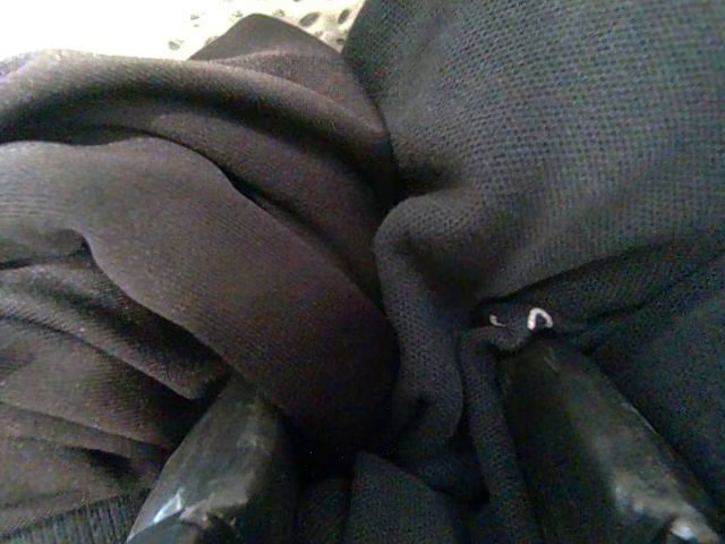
[request] Range to the surface at [286, 526]?
[reply] around 6.2 cm
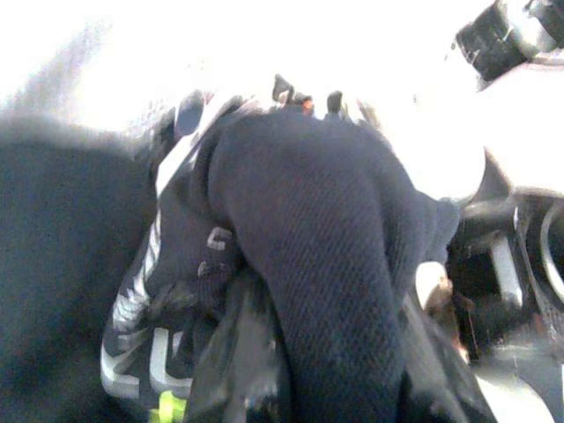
[request] Range to the surface at [384, 268]?
[reply] around 6.2 cm
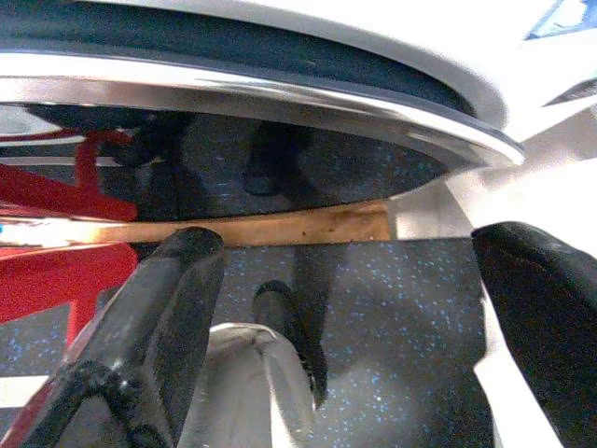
[request] Range to the surface at [551, 274]?
[reply] around 7.1 cm
